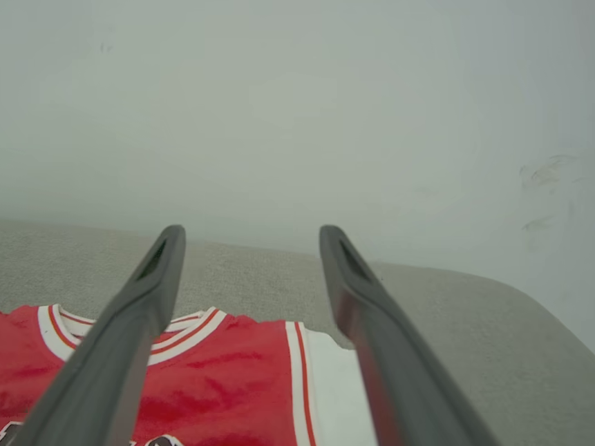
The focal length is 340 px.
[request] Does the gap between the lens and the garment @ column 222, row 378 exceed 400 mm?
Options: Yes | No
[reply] No
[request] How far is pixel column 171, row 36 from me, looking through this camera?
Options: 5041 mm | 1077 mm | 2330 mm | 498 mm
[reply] 498 mm
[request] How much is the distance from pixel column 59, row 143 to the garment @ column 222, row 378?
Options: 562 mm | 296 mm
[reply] 562 mm
